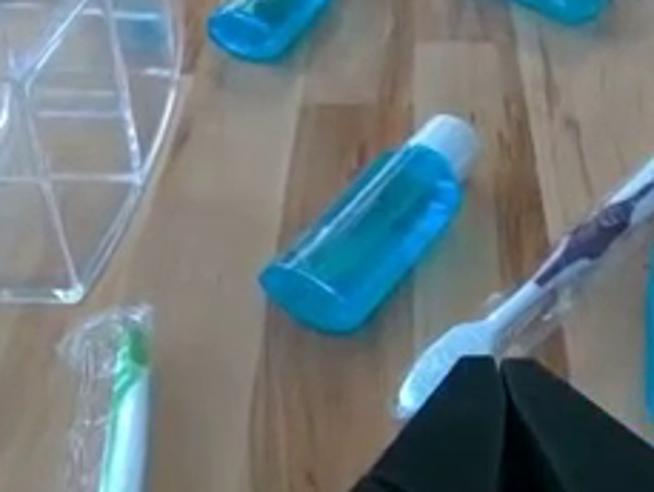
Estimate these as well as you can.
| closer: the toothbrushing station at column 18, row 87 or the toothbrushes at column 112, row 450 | toothbrushes |
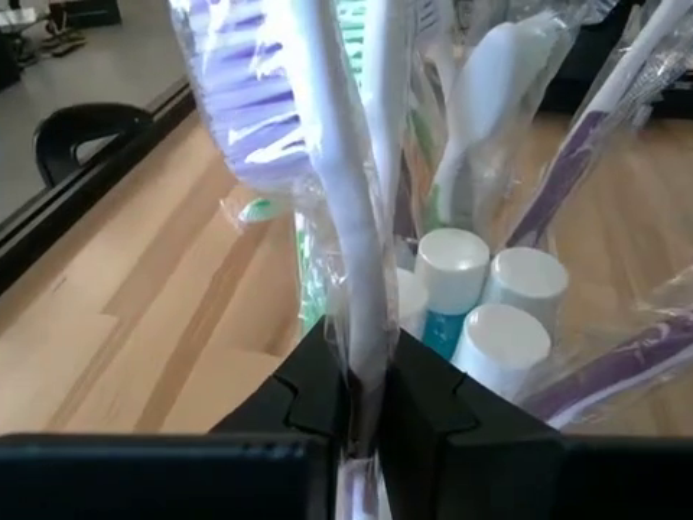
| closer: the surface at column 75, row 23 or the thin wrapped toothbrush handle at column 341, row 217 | thin wrapped toothbrush handle at column 341, row 217 |
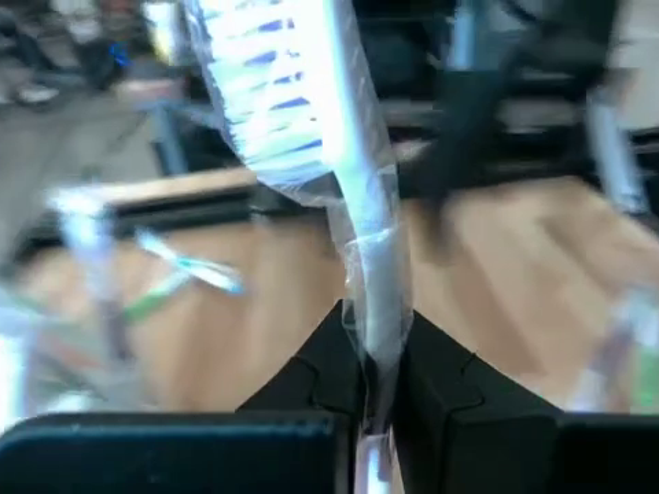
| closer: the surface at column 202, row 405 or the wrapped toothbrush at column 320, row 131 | wrapped toothbrush at column 320, row 131 |
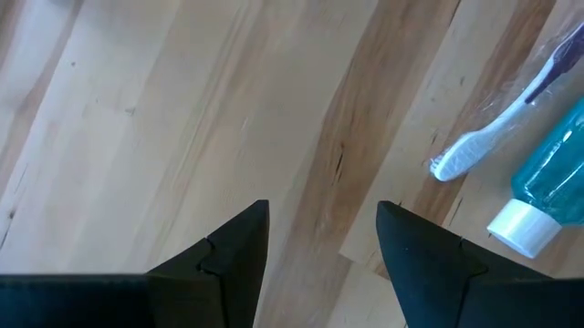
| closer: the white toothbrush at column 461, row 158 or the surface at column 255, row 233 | surface at column 255, row 233 |
